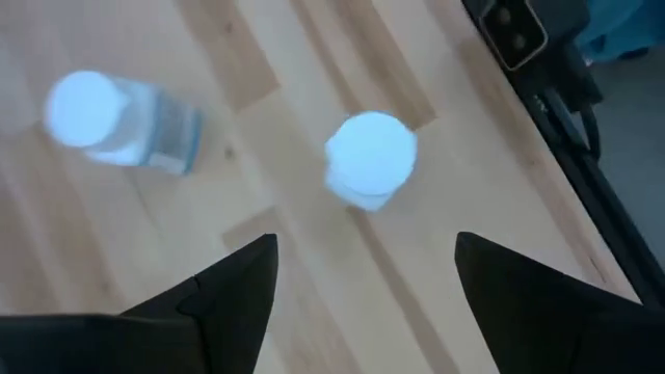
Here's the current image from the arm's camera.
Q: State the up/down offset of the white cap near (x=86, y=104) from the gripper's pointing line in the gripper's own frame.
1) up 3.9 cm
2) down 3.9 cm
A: 1
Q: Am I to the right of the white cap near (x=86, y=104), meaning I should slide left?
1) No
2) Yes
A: 2
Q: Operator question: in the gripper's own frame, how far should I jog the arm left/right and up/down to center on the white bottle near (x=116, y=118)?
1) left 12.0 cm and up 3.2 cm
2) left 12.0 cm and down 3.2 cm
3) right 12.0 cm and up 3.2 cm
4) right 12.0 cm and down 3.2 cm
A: 1
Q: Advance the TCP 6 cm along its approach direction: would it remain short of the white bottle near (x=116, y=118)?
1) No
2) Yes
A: 2
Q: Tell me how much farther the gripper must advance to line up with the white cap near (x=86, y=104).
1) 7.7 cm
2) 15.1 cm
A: 1
